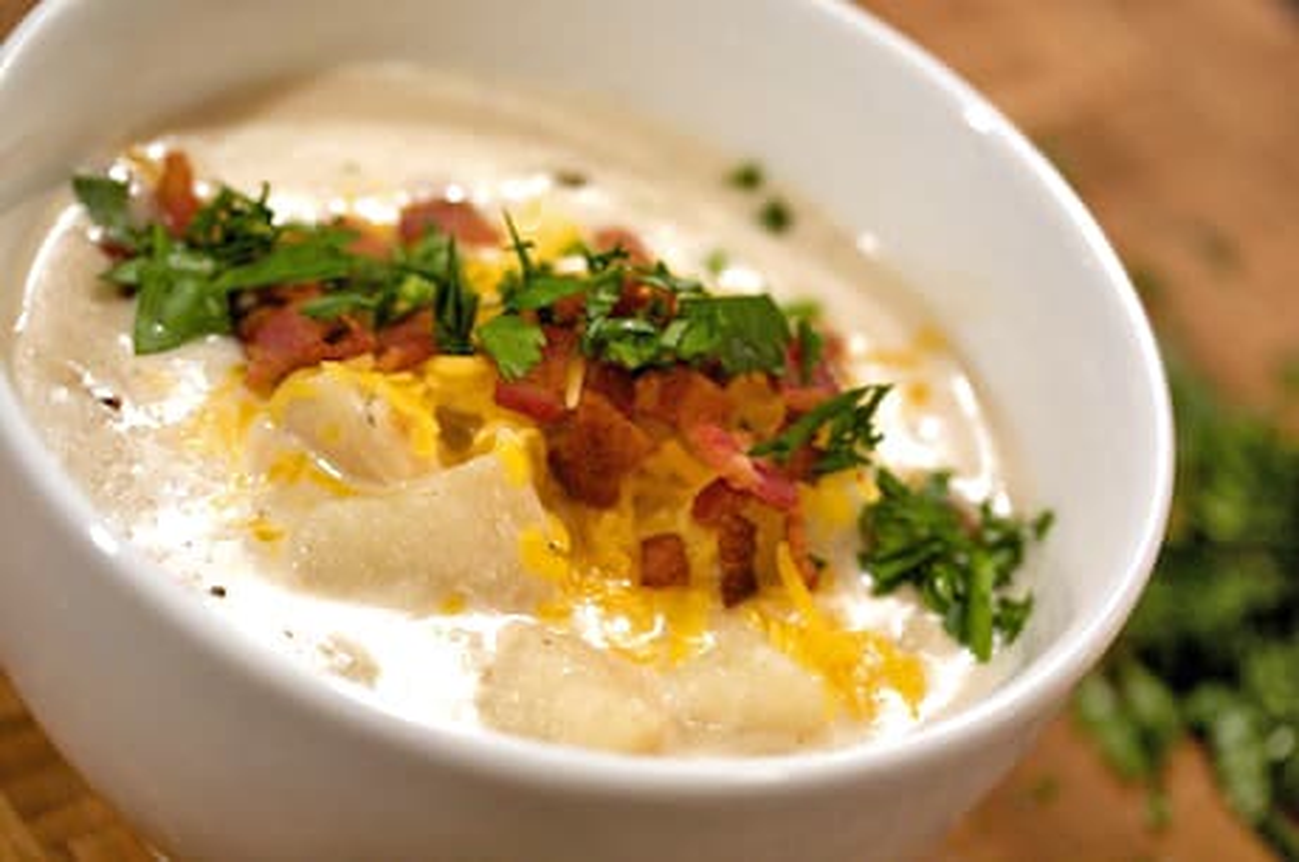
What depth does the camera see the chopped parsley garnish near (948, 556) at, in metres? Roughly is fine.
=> 0.32 m
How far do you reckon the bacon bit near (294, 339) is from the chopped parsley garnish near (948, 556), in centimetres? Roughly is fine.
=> 8 cm
